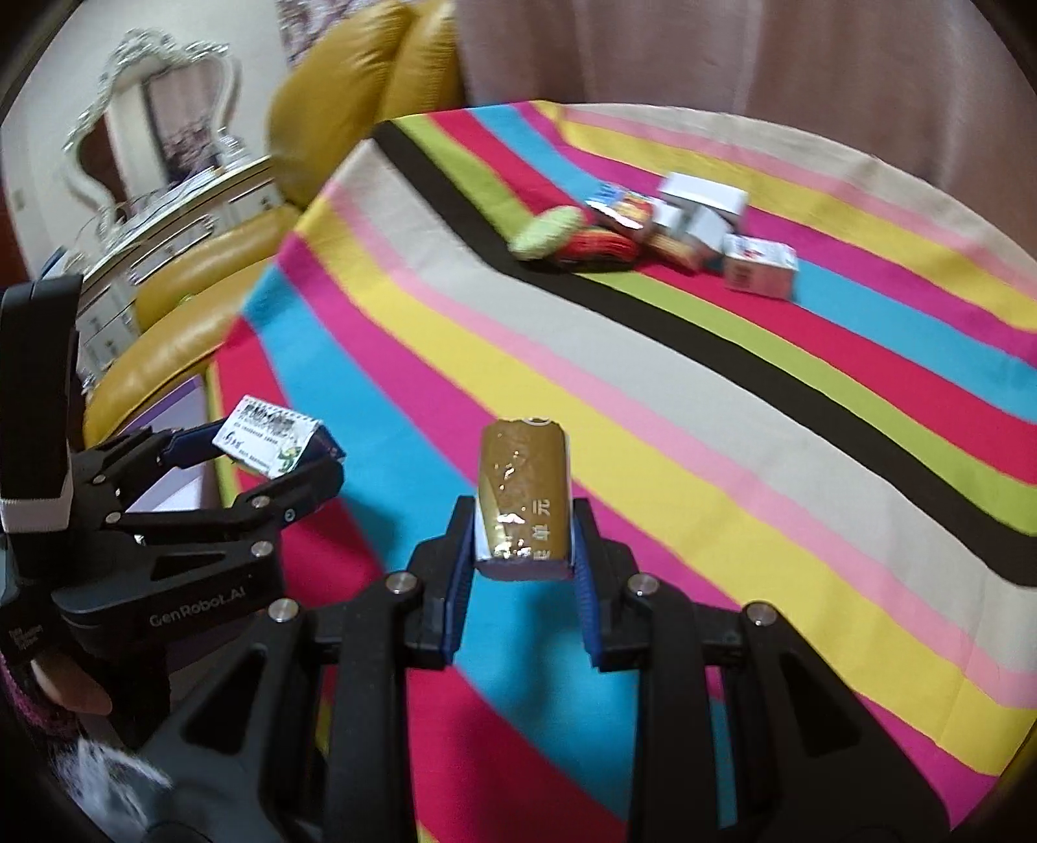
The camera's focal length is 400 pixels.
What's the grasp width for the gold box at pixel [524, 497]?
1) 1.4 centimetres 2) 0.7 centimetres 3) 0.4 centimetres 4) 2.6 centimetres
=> 4) 2.6 centimetres
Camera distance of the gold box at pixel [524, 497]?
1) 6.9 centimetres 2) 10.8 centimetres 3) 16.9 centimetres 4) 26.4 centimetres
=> 2) 10.8 centimetres
